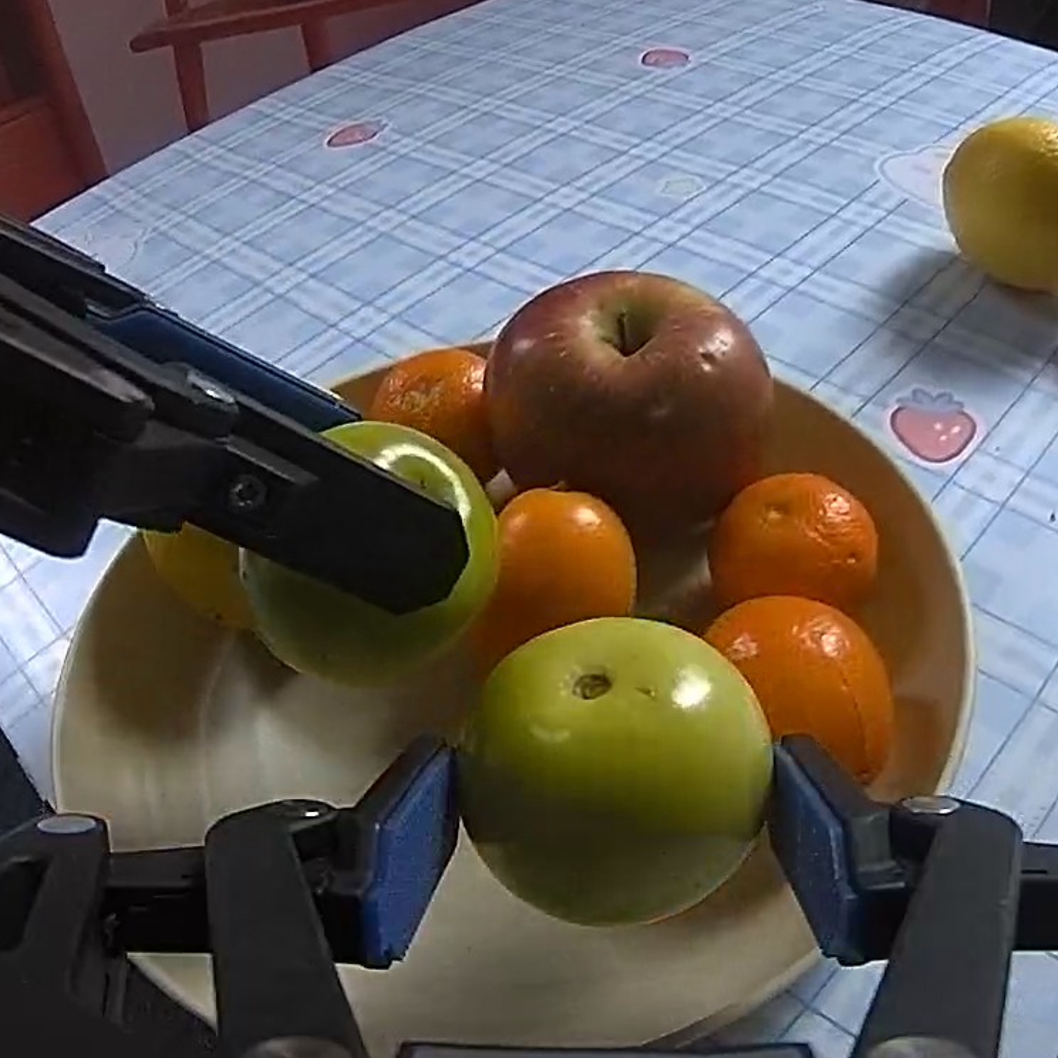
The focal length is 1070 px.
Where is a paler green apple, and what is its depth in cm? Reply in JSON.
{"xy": [616, 770], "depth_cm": 12.3}
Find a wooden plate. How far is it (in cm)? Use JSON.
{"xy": [909, 593], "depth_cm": 21.3}
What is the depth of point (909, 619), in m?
0.21
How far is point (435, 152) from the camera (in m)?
0.45
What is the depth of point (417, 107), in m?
0.49
